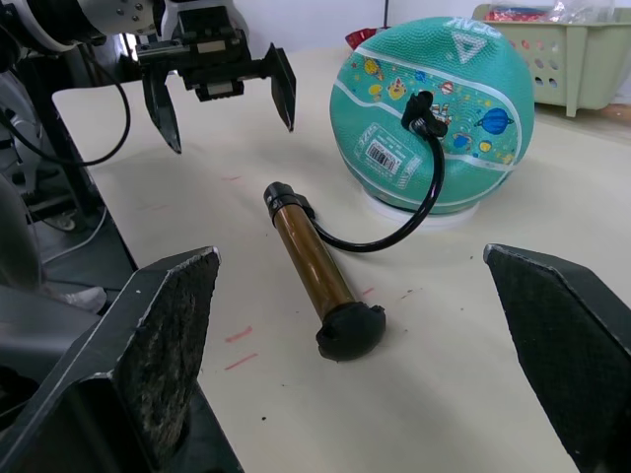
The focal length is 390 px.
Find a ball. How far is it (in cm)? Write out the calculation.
Location: (460, 59)
Endpoints: (330, 115), (533, 115)
Size in the image = 533 - 330 = 203 px
Actual size: about 16.7 cm
Depth = focal length * actual size / size in the image = 390 * 16.7 / 203 = 32.1 cm
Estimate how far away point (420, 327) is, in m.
0.259
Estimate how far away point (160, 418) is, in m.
0.065
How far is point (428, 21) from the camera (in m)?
0.321
